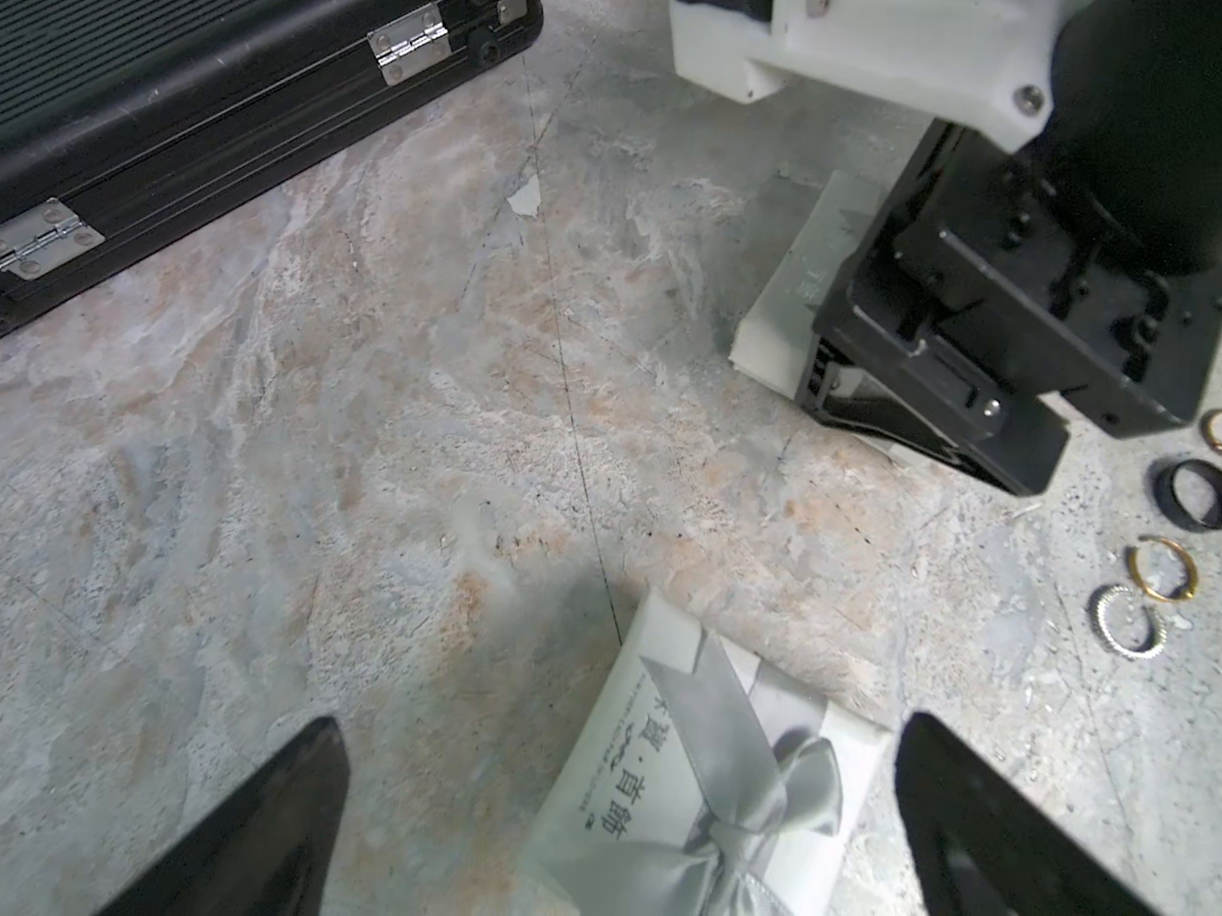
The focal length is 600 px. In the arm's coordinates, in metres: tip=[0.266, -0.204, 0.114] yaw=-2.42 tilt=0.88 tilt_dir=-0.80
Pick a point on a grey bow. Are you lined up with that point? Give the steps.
Grey bow: at (741, 771)
Going straight down, the gripper lands at: (637, 708)
Error right in the picture ≈ 0.026 m
Error up in the picture ≈ -0.013 m
Picture right, in the arm's axes = (cos(yaw), sin(yaw)) = (cos(-2.42), sin(-2.42)) = (-0.751, -0.661)
Picture up, in the arm's axes = (-sin(yaw), cos(yaw)) = (0.661, -0.751)
Move = error right × picture right + error up × picture up = 0.026 × (-0.751, -0.661) + (-0.013) × (0.661, -0.751) = (-0.028, -0.007) m
Goal = tip + move = (0.266, -0.204) + (-0.028, -0.007) = (0.238, -0.211) m
Distance to move = √((-0.028)² + (-0.007)²) = 0.029 m
Lined up (within 0.02 m)? 0.029 ≥ 0.02, so no
